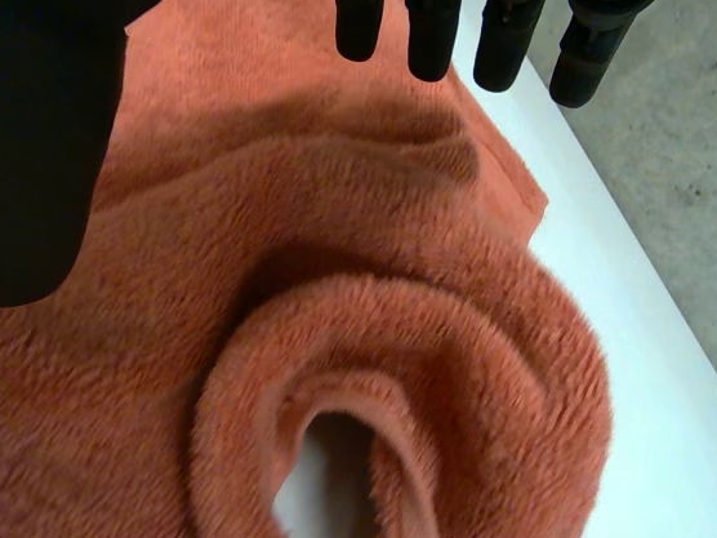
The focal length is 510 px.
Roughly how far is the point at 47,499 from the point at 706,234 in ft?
2.199

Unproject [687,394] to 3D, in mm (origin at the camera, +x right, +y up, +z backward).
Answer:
(304, -116, -481)

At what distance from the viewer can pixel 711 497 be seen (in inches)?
15.60

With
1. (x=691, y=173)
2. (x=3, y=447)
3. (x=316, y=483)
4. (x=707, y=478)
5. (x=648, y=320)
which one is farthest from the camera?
(x=691, y=173)

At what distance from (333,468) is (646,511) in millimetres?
248

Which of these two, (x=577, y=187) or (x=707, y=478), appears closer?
(x=707, y=478)

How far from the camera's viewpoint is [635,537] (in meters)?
0.288

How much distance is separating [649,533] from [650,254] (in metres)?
0.408

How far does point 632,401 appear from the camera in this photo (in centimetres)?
37.4

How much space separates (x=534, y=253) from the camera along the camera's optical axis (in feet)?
1.208

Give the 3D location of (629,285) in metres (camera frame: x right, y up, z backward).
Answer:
(0.264, -0.016, -0.505)

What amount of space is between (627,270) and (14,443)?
54.8cm

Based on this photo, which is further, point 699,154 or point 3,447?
point 699,154

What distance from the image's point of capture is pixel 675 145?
0.591 metres

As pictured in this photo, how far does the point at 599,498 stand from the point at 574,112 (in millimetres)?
510

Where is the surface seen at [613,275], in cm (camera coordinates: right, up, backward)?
(23.7, -0.6, -48.1)

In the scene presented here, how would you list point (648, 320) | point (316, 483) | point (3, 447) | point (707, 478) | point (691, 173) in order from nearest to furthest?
point (3, 447)
point (316, 483)
point (707, 478)
point (648, 320)
point (691, 173)

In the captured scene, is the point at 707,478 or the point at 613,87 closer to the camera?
the point at 707,478

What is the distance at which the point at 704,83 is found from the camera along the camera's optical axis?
1.852ft

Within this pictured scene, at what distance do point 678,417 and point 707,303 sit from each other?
0.231 m

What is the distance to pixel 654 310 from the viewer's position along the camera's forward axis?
532 mm

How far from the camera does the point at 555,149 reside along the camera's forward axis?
0.545 meters

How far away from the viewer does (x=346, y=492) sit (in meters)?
0.163
